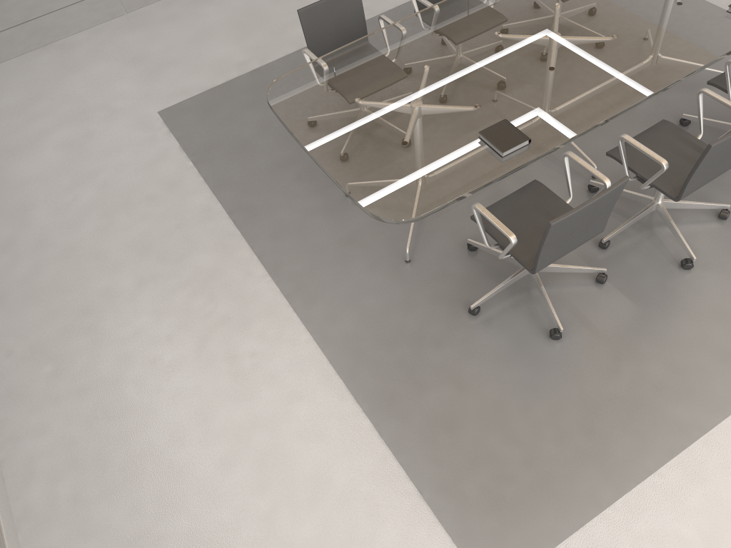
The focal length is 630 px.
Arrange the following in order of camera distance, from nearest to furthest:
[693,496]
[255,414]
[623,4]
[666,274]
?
[693,496] < [255,414] < [666,274] < [623,4]

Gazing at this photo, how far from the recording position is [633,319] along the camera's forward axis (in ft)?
10.2

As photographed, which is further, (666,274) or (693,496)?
(666,274)

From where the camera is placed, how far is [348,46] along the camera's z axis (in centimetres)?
355

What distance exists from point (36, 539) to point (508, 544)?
202cm

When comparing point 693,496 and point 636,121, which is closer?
point 693,496

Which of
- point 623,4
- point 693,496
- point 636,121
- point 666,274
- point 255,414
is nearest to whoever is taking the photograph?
point 693,496

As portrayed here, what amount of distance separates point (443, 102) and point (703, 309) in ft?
5.33

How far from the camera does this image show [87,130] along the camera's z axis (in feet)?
14.9

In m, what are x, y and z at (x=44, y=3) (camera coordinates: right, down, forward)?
(-2.61, -2.20, 5.15)

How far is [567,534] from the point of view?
2524 mm

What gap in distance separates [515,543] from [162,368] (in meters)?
1.88

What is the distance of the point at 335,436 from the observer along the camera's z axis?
2.90m

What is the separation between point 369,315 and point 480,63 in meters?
1.44

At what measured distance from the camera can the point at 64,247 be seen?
384cm

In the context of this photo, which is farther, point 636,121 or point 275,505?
point 636,121

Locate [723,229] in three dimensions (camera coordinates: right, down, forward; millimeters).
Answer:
(1905, -237, 3368)

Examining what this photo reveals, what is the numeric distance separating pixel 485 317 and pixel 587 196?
1.03 meters

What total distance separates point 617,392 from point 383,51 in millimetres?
2139

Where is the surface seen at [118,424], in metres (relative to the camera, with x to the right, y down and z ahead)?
(-1.19, 0.73, 3.06)

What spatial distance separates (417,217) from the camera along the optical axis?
8.84 feet

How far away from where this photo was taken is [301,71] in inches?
136

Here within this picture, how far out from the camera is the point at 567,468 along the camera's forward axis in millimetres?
2685
